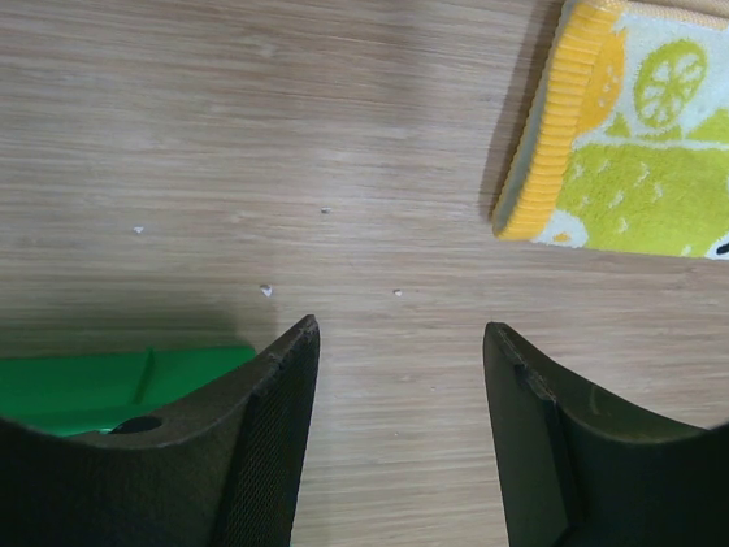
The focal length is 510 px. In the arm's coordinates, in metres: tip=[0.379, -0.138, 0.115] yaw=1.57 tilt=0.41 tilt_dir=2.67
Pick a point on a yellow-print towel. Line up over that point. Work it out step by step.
Yellow-print towel: pixel (677, 139)
Where the gripper would land: (365, 197)
Gap right in the picture ≈ 0.144 m
Gap up in the picture ≈ 0.025 m
Picture right, in the arm's axes = (cos(yaw), sin(yaw)) = (cos(1.57), sin(1.57)) = (0.001, 1.000)
Picture up, in the arm's axes = (-sin(yaw), cos(yaw)) = (-1.000, 0.001)
Move = gap right * picture right + gap up * picture up = 0.144 * (0.001, 1.000) + 0.025 * (-1.000, 0.001) = (-0.025, 0.144) m
New position = tip + move = (0.379, -0.138) + (-0.025, 0.144) = (0.354, 0.006) m
Length of the move = sqrt((-0.025)^2 + 0.144^2) = 0.146 m
Lined up already (within 0.02 m)? 0.146 >= 0.02, so no
